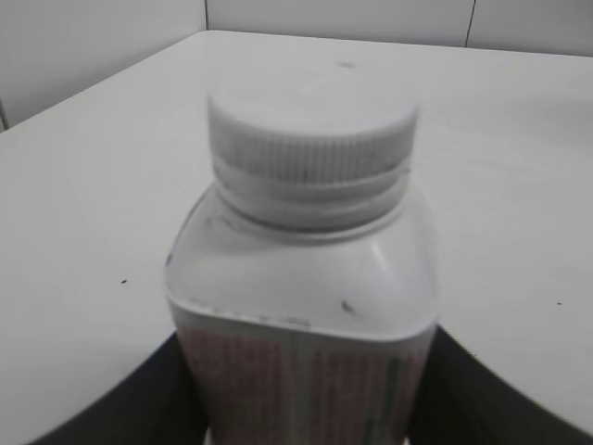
Operator: Who's closer to the camera, the surface at [74, 46] or the surface at [561, 49]? Use a full sentence.
Robot: For the surface at [74, 46] versus the surface at [561, 49], closer to the camera is the surface at [74, 46].
Operator: How far is the surface at [151, 57] away from the surface at [561, 49]? Use a full sentence.
Robot: In the real scene, the surface at [151, 57] and the surface at [561, 49] are separated by 59.4 centimetres, point to point.
Operator: is the surface at [490, 222] closer than 58 centimetres to the camera
Robot: Yes
Operator: What distance is the surface at [151, 57] from the camera at? Use a full sentence.
Robot: The surface at [151, 57] lies at roughly 64.3 centimetres from the camera.
